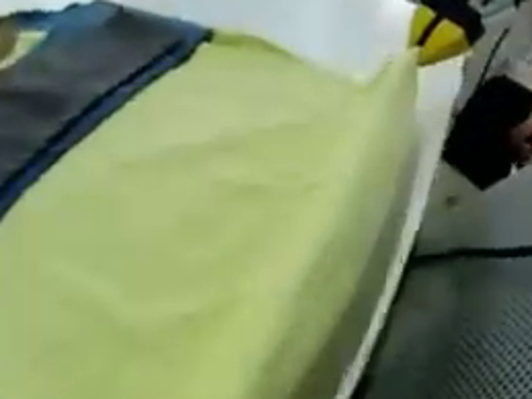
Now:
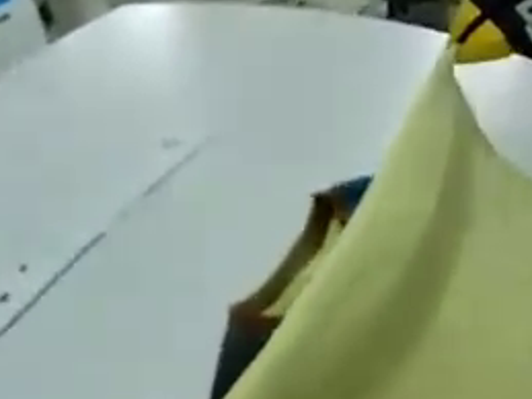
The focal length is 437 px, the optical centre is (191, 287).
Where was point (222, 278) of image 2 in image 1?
out of view
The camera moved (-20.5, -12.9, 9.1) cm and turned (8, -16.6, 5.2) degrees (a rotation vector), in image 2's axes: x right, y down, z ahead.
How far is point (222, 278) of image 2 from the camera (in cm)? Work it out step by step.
Same point in image 1: out of view, so can't triangulate
Depth ≈ 31.3 cm
